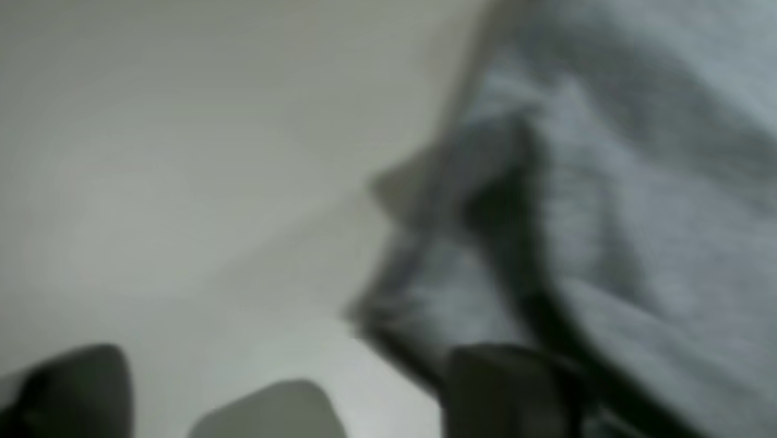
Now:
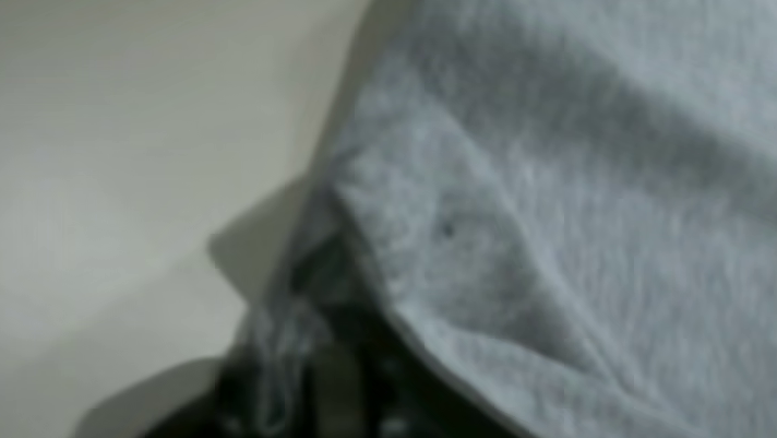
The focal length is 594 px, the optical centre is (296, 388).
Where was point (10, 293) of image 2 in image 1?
[213, 207]
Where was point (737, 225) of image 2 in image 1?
out of view
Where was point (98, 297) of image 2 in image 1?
[275, 217]
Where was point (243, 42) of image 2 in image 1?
[388, 33]
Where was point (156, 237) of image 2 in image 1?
[318, 177]
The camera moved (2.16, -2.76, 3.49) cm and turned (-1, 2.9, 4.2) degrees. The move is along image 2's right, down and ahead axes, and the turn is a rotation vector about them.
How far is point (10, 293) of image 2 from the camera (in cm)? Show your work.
Match in image 1: (213, 207)
Lens distortion: small
Without the rotation = (213, 207) rotated by (1, -2.9, -4.2) degrees = (168, 202)
Disparity in x = 168 - 10 = 158 px
Pixels from centre = 168 - 296 = -128 px
Depth = (focal length * move right - pixels from centre * move ahead) / disparity = (594 * 2.16 - (-128) * 3.49) / 158 = (1283.04 - (-446.72)) / 158 = 1729.76 / 158 = 10.9 cm
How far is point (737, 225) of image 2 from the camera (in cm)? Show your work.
Match in image 1: out of view, so can't triangulate
Estimated depth: about 16.3 cm
